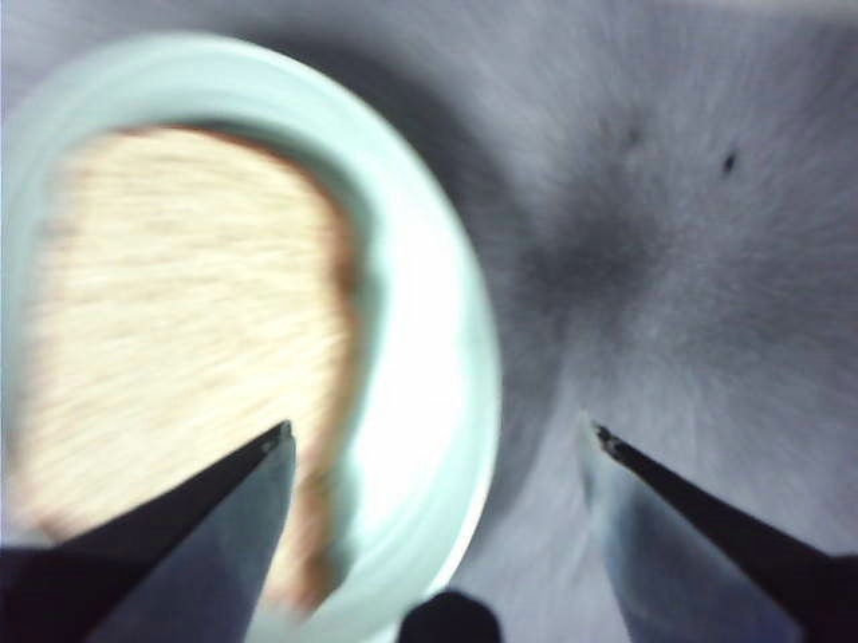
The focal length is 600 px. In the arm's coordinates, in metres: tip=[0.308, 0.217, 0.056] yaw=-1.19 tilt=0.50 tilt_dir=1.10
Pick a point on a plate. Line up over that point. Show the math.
Plate: at (418, 458)
Going straight down, the gripper lands at: (488, 410)
Error right in the image ≈ -0.023 m
Error up in the image ≈ -0.018 m
Image right, in the arm's axes = (cos(yaw), sin(yaw)) = (cos(-1.19), sin(-1.19)) = (0.372, -0.928)
Image up, in the arm's axes = (-sin(yaw), cos(yaw)) = (0.928, 0.372)
Move = error right × image right + error up × image up = -0.023 × (0.372, -0.928) + (-0.018) × (0.928, 0.372) = (-0.025, 0.015) m
Target = tip + move = (0.308, 0.217) + (-0.025, 0.015) = (0.283, 0.232) m
Length of the move = √((-0.025)² + 0.015²) = 0.029 m
Lined up before moving (within 0.02 m)? 0.029 ≥ 0.02, so no
